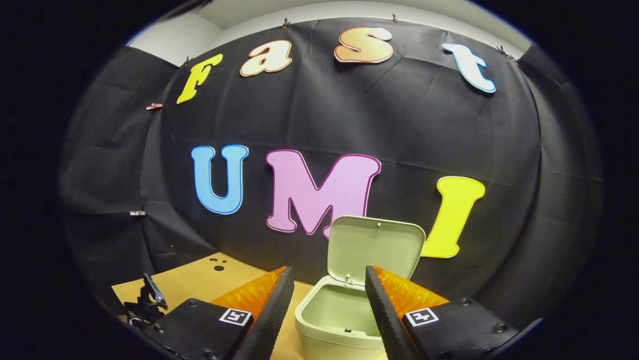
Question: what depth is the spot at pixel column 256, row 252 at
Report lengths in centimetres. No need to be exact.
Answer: 71

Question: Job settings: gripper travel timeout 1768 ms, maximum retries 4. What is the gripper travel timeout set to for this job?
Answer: 1768 ms

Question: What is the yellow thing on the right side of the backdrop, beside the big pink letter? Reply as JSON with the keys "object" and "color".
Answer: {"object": "letter I", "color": "yellow"}

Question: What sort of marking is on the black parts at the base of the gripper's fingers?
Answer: Each one has a small black-and-white square marker, like a printed tag.

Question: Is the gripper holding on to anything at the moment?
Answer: No, its jaws are apart with nothing gripped between them.

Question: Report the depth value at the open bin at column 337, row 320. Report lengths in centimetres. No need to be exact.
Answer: 39

